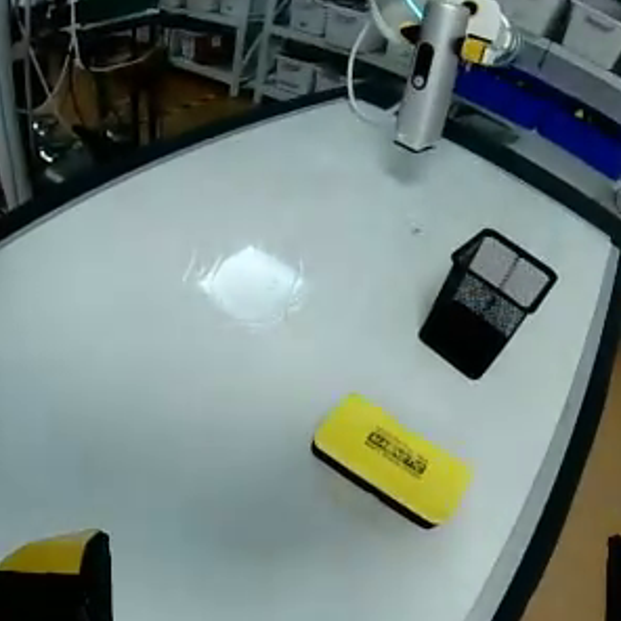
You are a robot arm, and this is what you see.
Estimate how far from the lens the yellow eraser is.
30.0 cm
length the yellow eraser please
10.9 cm
